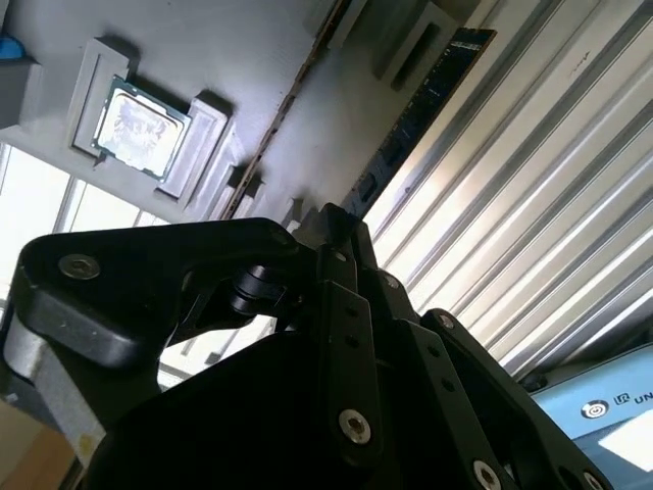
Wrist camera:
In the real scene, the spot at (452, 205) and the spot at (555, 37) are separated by 3.7 in, point to point.
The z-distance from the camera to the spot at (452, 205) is 9.1 in.
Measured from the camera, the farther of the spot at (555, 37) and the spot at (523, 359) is the spot at (523, 359).
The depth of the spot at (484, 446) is 2.7 in.
